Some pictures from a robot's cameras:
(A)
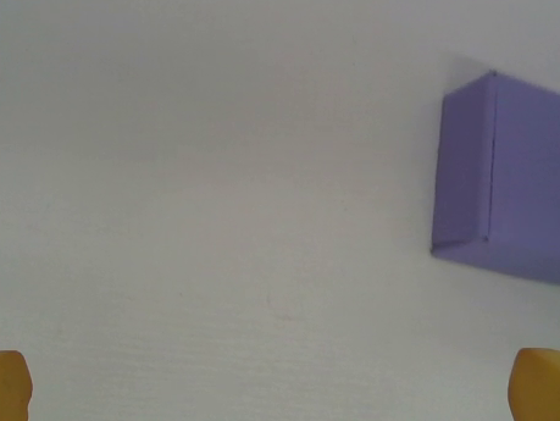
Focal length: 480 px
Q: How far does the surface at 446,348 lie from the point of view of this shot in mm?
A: Around 295 mm.
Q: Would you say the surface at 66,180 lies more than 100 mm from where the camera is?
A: yes
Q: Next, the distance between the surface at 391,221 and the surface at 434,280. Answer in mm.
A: Approximately 46 mm.
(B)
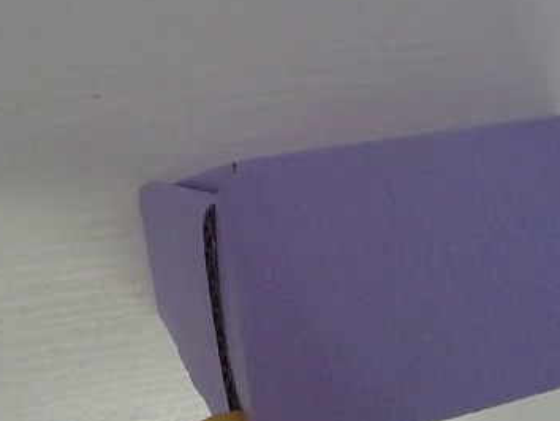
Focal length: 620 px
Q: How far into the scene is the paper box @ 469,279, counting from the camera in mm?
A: Around 86 mm.
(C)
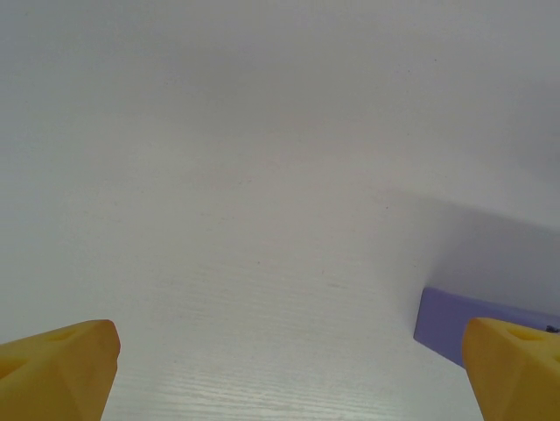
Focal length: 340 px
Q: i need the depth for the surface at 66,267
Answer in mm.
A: Roughly 213 mm.
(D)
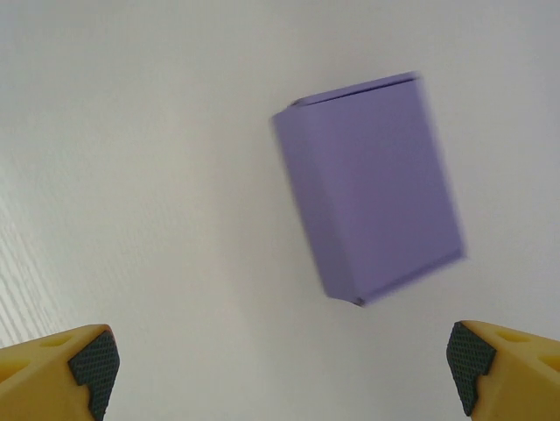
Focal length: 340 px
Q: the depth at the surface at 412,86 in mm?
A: Its depth is about 231 mm.
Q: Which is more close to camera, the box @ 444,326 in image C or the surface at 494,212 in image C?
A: The box @ 444,326 in image C sits closer.
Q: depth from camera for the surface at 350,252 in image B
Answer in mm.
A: 82 mm from the camera.
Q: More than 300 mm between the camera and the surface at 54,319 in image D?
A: no
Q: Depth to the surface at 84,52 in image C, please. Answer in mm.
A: I'd say 220 mm.
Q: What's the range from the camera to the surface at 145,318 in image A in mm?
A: Somewhere near 234 mm.
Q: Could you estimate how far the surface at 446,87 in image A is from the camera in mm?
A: 330 mm.
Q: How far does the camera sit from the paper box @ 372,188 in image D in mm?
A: Roughly 219 mm from the viewpoint.
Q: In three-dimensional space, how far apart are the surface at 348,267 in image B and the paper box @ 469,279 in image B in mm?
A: I get 18 mm.
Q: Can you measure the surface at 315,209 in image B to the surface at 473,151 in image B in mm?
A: Estimated: 28 mm.
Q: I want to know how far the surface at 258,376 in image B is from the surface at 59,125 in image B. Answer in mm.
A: Estimated: 125 mm.
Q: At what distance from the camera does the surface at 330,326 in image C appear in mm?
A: Estimated at 247 mm.
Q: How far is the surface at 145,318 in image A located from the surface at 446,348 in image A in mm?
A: My estimate is 179 mm.
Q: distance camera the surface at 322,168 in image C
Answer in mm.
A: The depth is 252 mm.
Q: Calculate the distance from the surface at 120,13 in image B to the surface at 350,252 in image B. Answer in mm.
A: Estimated: 128 mm.
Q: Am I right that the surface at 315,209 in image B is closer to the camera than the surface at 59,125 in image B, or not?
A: yes
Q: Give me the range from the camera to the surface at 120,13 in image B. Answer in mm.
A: Around 178 mm.
